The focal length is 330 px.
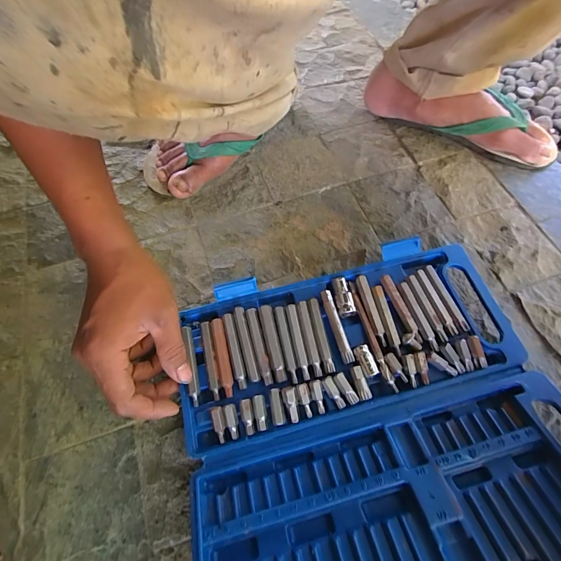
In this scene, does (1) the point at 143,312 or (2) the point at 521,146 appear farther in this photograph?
(2) the point at 521,146

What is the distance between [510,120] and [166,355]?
1.632ft

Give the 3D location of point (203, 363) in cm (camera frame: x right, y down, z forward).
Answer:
(-7.2, 7.8, 31.0)

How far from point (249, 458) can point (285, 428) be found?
0.122 ft

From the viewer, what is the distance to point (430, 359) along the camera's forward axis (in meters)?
0.302

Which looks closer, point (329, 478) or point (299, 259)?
point (329, 478)

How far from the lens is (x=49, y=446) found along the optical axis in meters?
0.299

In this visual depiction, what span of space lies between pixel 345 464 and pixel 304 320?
4.91 inches

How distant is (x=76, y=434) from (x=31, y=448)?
1.58 inches

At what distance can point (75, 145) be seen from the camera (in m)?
0.271

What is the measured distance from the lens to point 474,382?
297 millimetres

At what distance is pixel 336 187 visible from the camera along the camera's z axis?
0.434 metres

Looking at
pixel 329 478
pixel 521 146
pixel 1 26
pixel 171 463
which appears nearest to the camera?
pixel 1 26

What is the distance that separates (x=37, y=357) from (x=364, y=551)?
13.51 inches

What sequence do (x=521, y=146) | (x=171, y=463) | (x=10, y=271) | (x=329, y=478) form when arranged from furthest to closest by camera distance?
(x=521, y=146)
(x=10, y=271)
(x=171, y=463)
(x=329, y=478)

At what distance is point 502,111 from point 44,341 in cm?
61.7

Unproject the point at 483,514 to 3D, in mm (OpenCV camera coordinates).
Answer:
(144, 166, 235)

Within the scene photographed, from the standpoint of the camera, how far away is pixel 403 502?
247 millimetres

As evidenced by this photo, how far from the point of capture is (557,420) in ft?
0.998

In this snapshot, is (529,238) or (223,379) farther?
(529,238)

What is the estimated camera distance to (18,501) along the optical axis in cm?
28.1

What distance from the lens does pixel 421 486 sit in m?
0.245

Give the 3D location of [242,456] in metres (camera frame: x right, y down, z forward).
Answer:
(-0.031, 0.145, 0.272)
